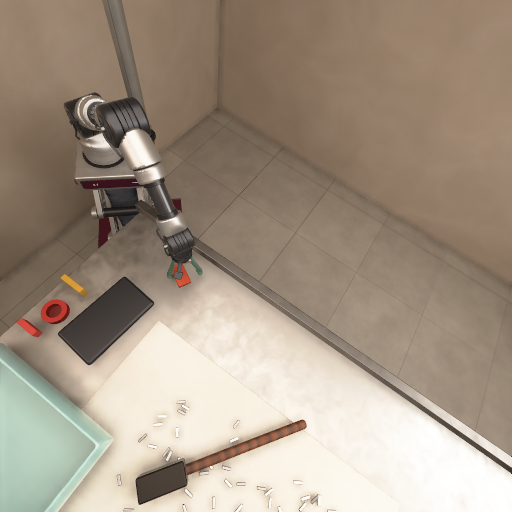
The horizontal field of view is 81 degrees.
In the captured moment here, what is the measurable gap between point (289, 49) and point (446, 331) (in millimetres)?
2261

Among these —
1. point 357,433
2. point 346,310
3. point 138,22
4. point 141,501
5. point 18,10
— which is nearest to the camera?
point 141,501

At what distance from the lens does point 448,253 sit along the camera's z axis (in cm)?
244.6

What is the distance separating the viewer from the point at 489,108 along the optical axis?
1643 mm

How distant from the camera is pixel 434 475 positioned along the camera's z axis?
0.972 meters

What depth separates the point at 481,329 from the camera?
86.01 inches

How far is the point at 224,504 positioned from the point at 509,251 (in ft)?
8.115

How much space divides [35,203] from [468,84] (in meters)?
2.529

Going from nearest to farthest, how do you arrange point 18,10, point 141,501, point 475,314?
point 141,501 → point 18,10 → point 475,314

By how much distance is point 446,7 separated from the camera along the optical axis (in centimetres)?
145.3

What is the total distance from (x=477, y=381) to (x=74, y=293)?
2.447 meters

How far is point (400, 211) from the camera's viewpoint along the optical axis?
2.476 metres

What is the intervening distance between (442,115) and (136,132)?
1.854 m

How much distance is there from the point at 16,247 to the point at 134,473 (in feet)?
5.278

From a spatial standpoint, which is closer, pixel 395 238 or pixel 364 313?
pixel 364 313

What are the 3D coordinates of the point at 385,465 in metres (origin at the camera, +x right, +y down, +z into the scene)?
(0.419, 0.678, 0.964)

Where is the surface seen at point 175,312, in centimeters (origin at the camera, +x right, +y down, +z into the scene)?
(-29.2, 20.5, 108.2)

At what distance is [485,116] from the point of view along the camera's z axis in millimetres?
1679

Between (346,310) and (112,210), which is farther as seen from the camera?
(346,310)

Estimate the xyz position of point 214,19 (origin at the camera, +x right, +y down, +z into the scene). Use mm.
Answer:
(-295, -1681, 2117)

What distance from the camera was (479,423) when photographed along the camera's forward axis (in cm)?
189.1

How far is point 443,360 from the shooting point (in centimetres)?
203.9

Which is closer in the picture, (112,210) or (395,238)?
(112,210)
